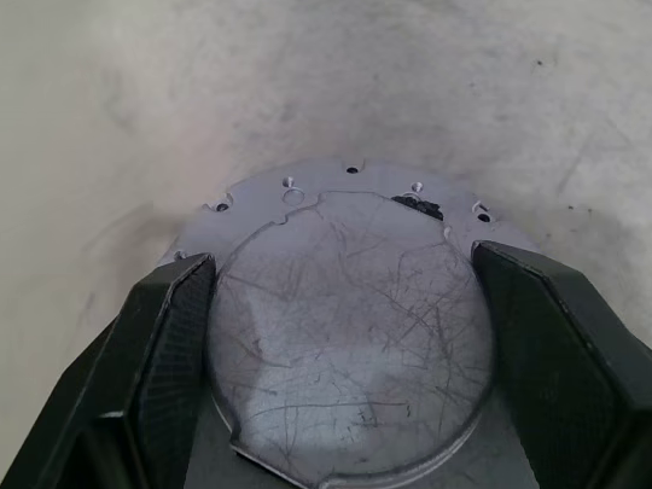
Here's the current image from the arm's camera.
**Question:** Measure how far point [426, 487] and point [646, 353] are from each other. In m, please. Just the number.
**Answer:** 0.041

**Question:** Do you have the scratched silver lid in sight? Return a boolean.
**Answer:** True

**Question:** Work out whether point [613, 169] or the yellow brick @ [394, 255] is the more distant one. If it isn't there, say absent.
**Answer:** absent

